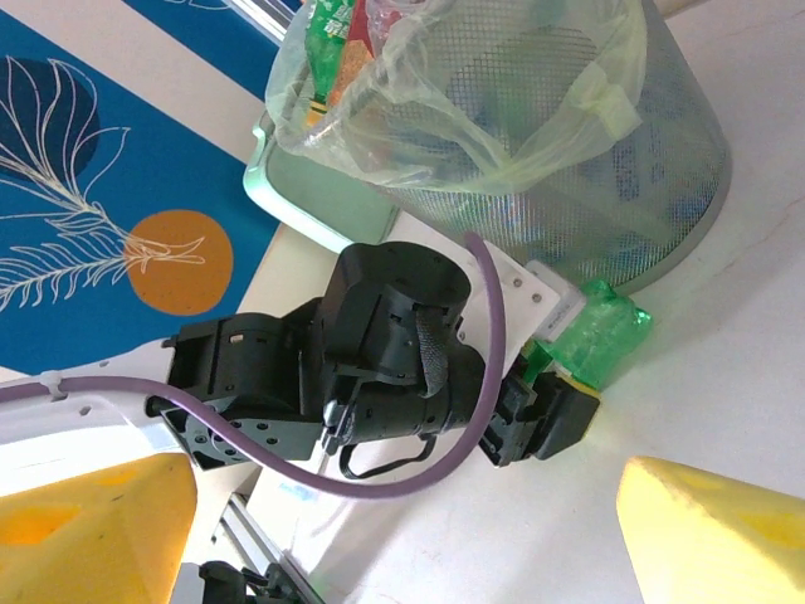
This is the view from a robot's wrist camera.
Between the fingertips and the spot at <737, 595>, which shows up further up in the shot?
The fingertips.

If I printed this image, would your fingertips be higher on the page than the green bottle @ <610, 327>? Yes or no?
No.

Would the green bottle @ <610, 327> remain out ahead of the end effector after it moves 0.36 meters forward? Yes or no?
No.

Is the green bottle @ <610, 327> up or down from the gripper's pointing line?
Down.

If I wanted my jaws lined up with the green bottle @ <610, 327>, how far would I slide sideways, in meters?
Right 0.151 meters.

